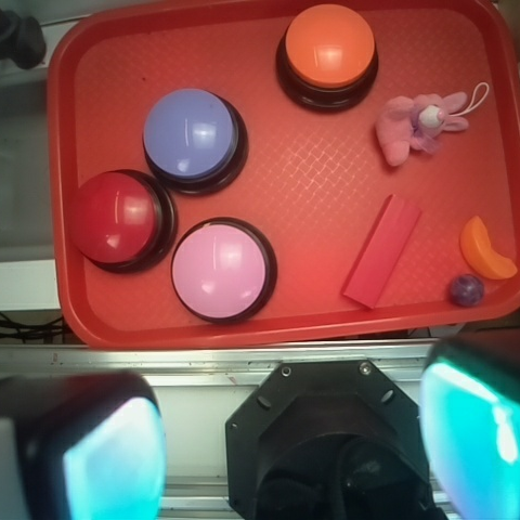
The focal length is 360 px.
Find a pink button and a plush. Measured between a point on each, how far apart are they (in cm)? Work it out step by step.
Pink button: pixel (221, 272), depth ≈ 26.7 cm
Plush: pixel (417, 124), depth ≈ 27.9 cm
Offset in the image plane ≈ 19.2 cm
Depth offset = 27.9 - 26.7 = 1.2 cm
Distance = √(offset in the image plane² + depth offset²) = √(19.2² + 1.2²) = 19.2 cm
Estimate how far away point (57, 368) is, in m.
0.289
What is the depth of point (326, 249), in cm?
29.9
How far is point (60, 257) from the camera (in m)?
0.283
